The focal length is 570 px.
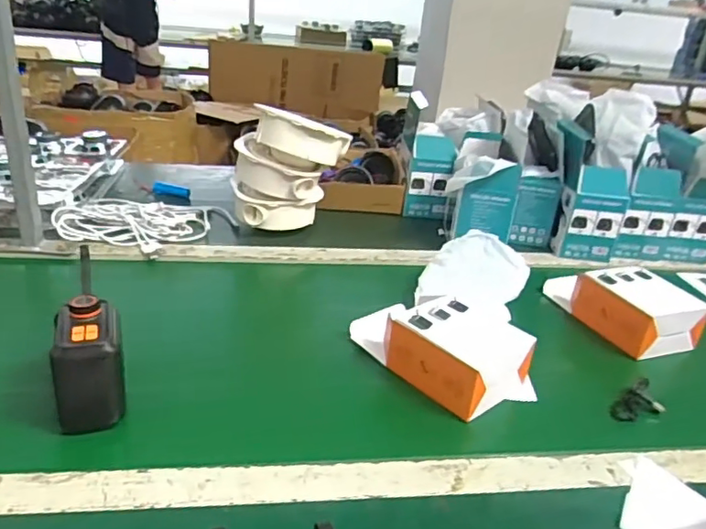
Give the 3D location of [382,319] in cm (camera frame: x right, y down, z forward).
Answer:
(3.4, 6.4, 65.4)

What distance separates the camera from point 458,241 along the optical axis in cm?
80.8

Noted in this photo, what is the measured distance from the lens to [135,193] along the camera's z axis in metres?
1.09

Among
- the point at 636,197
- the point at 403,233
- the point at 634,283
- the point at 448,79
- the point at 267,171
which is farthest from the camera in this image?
the point at 448,79

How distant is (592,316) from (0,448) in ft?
3.38

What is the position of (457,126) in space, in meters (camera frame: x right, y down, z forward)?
(0.202, -0.266, 1.103)

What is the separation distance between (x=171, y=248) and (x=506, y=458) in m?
0.55

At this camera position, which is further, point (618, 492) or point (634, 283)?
point (634, 283)

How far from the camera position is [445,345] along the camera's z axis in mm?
579

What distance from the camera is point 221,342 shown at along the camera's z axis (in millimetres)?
845

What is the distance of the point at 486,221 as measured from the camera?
35.24 inches

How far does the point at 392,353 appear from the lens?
620 millimetres

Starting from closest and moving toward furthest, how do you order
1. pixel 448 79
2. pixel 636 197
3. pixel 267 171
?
pixel 267 171, pixel 636 197, pixel 448 79

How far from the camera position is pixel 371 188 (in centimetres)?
102.7

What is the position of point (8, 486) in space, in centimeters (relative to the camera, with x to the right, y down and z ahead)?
(-26.2, 16.9, 42.5)

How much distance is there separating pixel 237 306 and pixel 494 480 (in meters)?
0.52

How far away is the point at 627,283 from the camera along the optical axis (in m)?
0.76

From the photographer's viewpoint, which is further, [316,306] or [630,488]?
[316,306]

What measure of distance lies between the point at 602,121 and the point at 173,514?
0.83m

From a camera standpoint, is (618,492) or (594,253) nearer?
(618,492)

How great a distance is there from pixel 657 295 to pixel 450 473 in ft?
1.38

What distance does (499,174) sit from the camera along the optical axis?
859 millimetres

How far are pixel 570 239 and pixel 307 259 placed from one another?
44.1 cm
